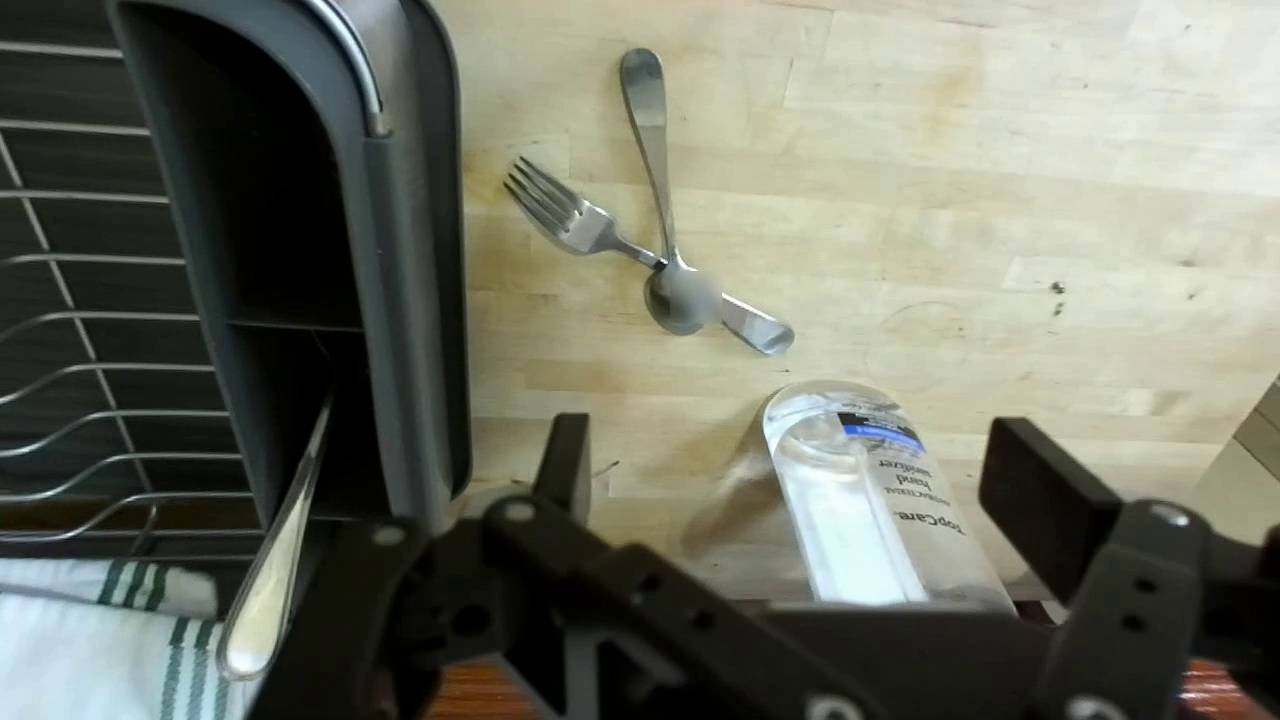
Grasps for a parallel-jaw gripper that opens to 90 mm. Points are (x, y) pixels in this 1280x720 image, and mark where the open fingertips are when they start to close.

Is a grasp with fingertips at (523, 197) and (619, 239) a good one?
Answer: No

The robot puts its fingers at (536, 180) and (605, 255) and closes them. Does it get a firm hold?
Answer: No

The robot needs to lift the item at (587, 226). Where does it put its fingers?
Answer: [[546, 259], [599, 176]]

